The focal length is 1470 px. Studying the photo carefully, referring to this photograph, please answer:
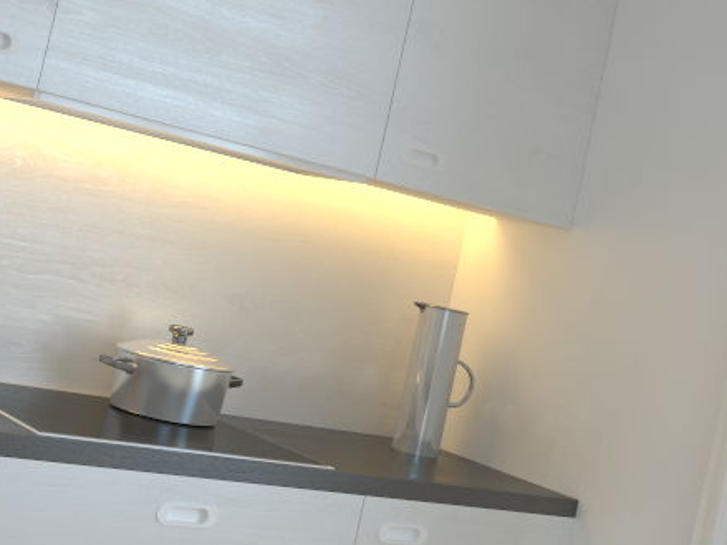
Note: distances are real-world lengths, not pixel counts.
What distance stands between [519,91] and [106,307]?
41.8 inches

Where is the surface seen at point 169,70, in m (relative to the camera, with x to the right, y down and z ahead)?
(-0.38, -0.40, 2.86)

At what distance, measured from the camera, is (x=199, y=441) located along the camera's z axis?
294 centimetres

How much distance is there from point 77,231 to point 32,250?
110 mm

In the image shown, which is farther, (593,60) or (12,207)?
(593,60)

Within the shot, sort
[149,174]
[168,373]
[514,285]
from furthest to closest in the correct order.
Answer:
[514,285] → [149,174] → [168,373]

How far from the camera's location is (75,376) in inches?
128

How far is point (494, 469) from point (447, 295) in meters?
0.49

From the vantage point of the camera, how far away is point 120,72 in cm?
280

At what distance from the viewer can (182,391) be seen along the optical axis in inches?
122

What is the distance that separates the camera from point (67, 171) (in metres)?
3.18

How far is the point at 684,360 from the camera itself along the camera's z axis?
3.19m

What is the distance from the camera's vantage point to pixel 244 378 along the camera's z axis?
11.5 feet

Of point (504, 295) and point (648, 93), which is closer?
point (648, 93)

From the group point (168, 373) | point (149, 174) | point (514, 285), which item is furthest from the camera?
point (514, 285)

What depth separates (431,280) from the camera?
381 centimetres

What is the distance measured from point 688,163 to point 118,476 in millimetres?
1438

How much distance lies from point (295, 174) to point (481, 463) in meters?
0.84

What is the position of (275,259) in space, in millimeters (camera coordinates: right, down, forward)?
(-210, -33, 3523)

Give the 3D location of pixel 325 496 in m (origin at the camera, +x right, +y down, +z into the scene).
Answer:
(-0.08, 0.44, 2.97)

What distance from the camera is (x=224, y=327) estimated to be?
3466 millimetres

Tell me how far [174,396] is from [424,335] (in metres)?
0.72
